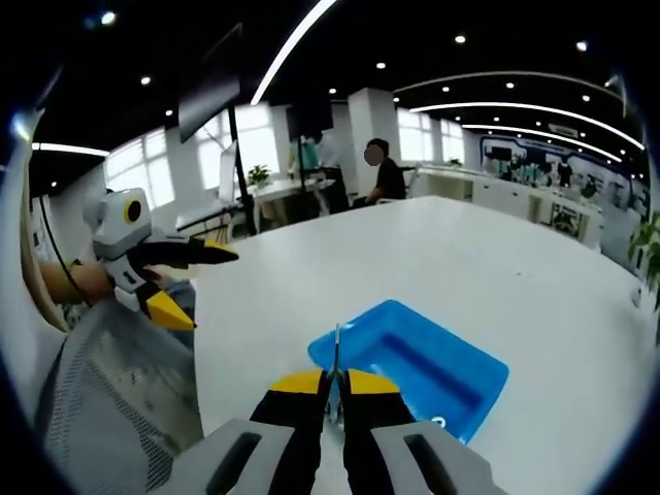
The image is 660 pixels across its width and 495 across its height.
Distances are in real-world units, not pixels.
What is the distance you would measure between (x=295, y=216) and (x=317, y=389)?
2.845 m

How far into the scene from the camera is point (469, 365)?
171 mm

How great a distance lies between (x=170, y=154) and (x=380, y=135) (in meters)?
3.980

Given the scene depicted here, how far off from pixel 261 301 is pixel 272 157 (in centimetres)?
422.9

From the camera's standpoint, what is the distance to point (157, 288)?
0.151 metres

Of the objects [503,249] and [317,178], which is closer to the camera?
[503,249]

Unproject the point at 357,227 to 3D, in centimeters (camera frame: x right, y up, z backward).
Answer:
(7.9, 11.9, -69.1)

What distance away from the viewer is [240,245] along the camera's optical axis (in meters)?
0.662

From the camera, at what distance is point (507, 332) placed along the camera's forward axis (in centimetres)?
23.1

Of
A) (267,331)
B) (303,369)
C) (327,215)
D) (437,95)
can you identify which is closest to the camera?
(303,369)

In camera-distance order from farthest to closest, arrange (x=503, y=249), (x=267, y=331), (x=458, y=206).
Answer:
(x=458, y=206) → (x=503, y=249) → (x=267, y=331)

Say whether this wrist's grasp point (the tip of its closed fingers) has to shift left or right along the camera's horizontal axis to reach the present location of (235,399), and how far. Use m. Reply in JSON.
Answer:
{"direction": "left", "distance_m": 0.117}

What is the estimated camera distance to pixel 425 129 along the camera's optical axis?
15.298ft

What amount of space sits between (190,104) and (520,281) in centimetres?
135.1

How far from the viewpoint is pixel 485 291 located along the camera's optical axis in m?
0.324

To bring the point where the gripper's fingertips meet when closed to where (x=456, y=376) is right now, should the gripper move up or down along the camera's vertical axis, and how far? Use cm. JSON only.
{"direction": "down", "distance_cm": 6.0}

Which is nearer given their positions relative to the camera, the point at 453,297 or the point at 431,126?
the point at 453,297

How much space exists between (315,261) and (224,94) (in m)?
0.670

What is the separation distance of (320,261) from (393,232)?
0.255m

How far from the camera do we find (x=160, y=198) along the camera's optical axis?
3.028m

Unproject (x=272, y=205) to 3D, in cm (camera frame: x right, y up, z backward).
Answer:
(-85.2, 83.2, -293.9)

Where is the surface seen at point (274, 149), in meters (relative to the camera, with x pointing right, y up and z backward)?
(-1.151, 2.292, -3.792)

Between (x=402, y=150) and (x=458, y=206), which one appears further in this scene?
(x=402, y=150)

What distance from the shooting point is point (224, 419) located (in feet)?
0.570

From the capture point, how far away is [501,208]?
74.74 inches

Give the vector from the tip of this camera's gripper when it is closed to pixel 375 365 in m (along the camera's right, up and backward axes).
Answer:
(0.046, -0.057, -0.107)

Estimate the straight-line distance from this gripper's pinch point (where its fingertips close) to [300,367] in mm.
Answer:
141
